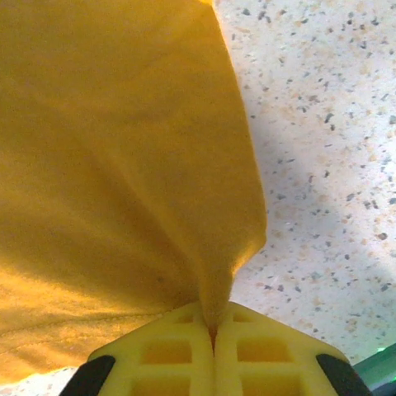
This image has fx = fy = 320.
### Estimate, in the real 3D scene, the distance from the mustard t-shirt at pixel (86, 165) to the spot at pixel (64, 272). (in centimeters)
~3.7 centimeters

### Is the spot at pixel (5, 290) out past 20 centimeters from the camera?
no

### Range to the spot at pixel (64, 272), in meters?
About 0.110 meters from the camera.

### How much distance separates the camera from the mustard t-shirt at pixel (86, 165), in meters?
0.110 meters from the camera.

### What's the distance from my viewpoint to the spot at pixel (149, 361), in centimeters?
Depth: 7.1 centimeters.

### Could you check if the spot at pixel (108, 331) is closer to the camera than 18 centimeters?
yes

